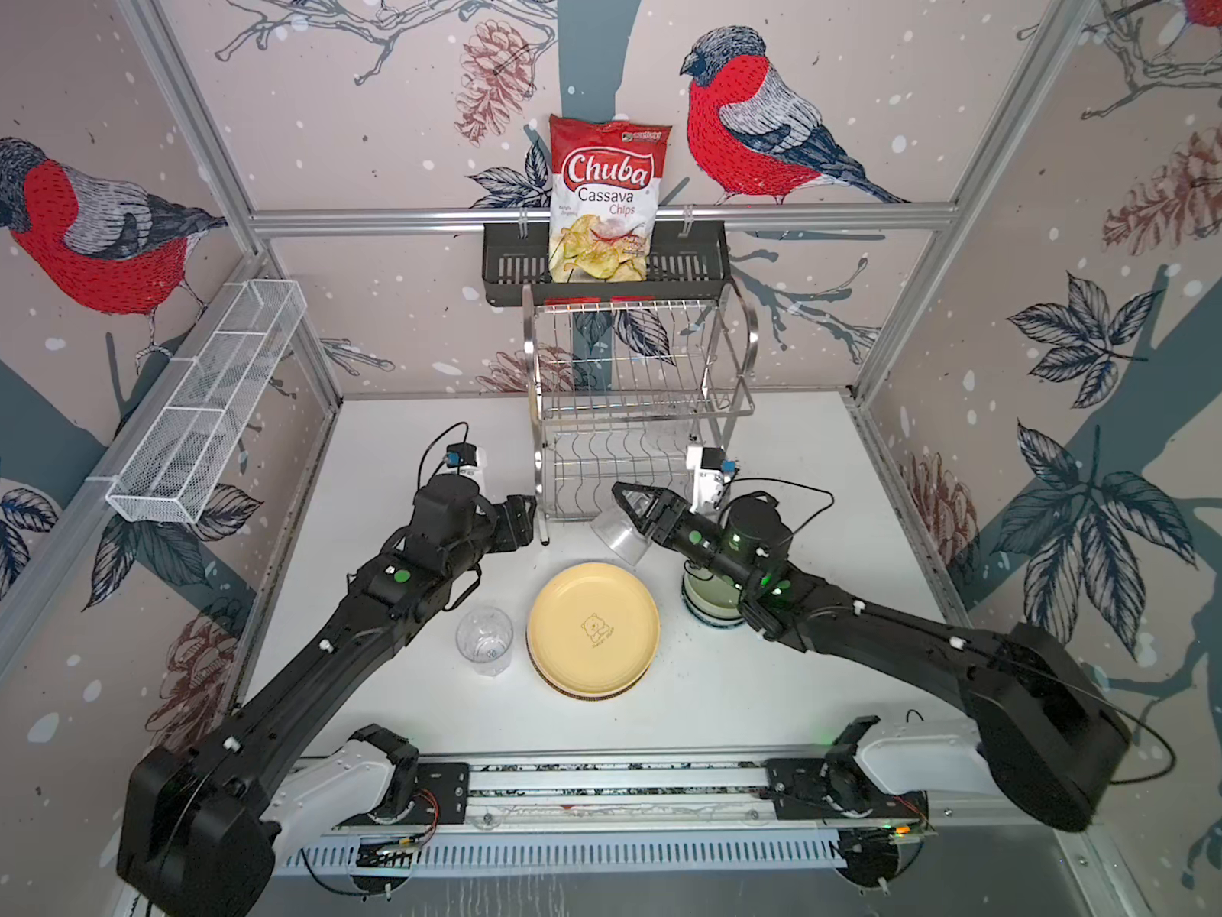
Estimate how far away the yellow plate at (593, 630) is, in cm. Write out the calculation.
Edge pixels: (525, 630), (661, 630)
Actual size ≈ 20.8 cm
Apparent size = 661 - 525 = 136 px
Focal length ≈ 560 px
Distance from the camera = focal length · actual size / apparent size = 560 · 20.8 / 136 = 85.6 cm
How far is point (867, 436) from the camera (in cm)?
118.9
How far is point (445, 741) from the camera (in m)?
0.805
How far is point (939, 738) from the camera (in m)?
0.543
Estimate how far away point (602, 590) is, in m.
0.894
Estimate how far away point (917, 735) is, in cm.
57.5
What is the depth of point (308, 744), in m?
0.470
